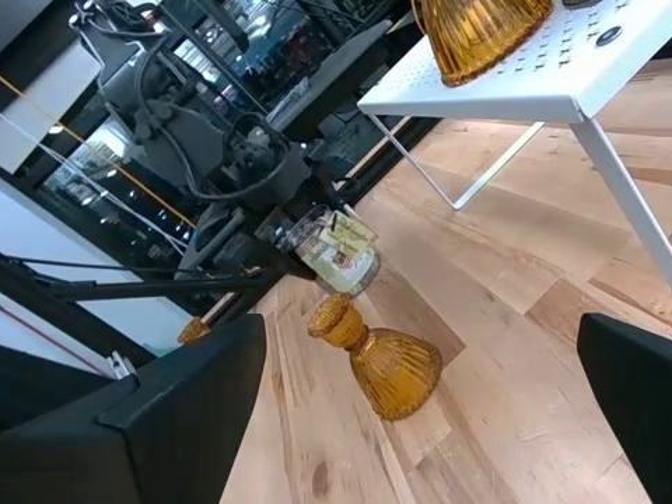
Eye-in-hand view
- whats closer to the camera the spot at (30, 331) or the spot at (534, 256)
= spot at (534, 256)
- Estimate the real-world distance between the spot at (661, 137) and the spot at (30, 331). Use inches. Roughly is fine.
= 154
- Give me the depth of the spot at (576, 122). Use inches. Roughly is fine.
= 6
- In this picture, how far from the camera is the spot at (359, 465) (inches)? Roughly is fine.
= 13
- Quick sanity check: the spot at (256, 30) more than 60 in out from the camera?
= Yes.
